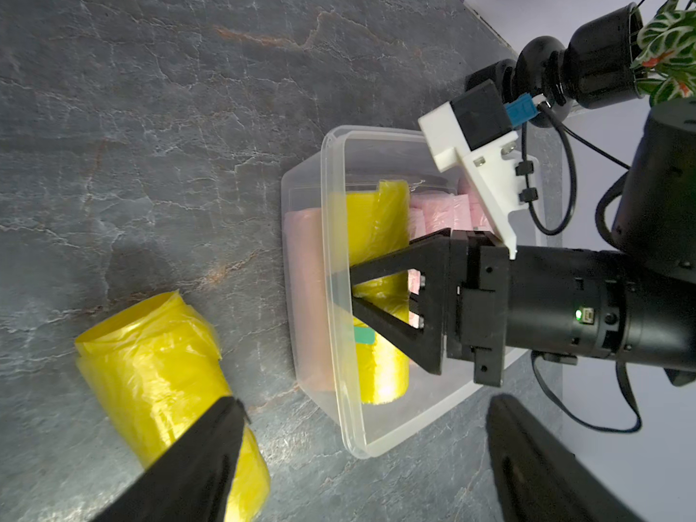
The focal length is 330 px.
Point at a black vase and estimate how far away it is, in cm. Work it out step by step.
Location: (585, 73)
Opposite edges: (547, 36), (572, 104)
Span in pixels = √((572 − 547)² + (104 − 36)²) = 72 px
Actual span ≈ 8.3 cm
Distance from the camera = focal length × actual span ÷ span in pixels = 330 × 8.3 ÷ 72 = 38.0 cm
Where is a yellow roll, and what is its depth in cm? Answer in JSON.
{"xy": [149, 358], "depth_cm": 16.5}
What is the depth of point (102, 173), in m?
0.193
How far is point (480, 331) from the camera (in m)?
0.156
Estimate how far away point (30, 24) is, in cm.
17.5
